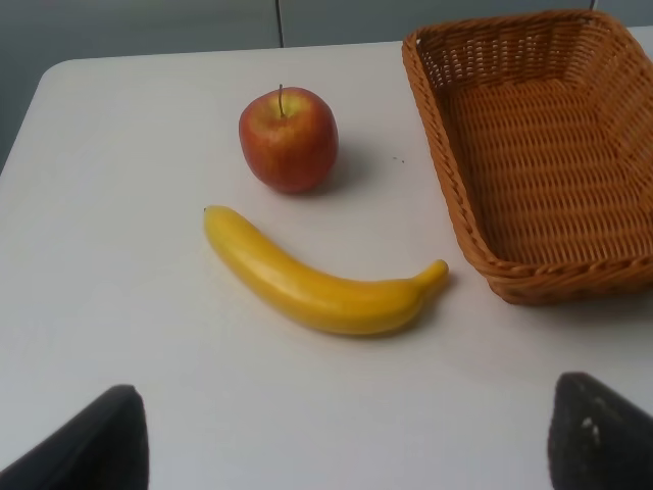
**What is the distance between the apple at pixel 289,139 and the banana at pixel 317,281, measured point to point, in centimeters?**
Approximately 11.6 centimeters.

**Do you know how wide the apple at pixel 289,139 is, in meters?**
Around 0.077 meters, I'd say.

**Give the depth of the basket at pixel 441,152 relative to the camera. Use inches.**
Depth: 17.8 inches.

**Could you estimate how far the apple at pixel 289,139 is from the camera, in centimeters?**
It's about 46.7 centimeters away.

